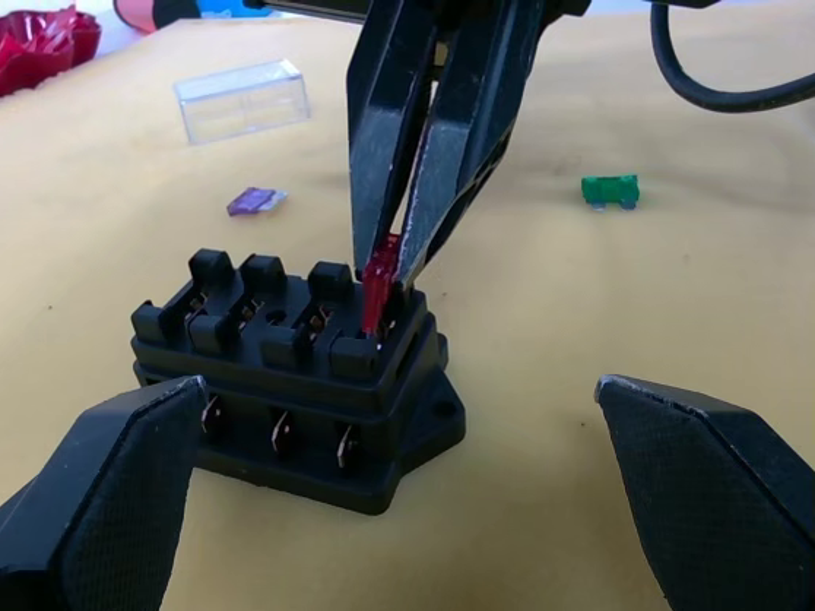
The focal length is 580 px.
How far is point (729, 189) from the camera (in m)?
0.20
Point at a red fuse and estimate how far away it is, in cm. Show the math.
Position in the image: (381, 266)
Edges: (364, 332), (388, 235)
Apparent span = √((388 - 364)² + (332 - 235)²) = 100 px
Actual span ≈ 2.1 cm
Depth = focal length · actual span / apparent span = 580 · 2.1 / 100 = 12.2 cm
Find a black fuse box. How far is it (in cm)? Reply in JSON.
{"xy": [323, 412], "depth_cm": 11.8}
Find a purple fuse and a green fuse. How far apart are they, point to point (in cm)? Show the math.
Purple fuse: pixel (254, 200), depth ≈ 23.5 cm
Green fuse: pixel (621, 189), depth ≈ 20.2 cm
Difference across the image ≈ 13.5 cm
Depth difference = 23.5 - 20.2 = 3.3 cm
Distance = √(difference across the image² + depth difference²) = √(13.5² + 3.3²) = 13.9 cm
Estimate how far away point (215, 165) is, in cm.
27.5
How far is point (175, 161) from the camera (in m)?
0.29
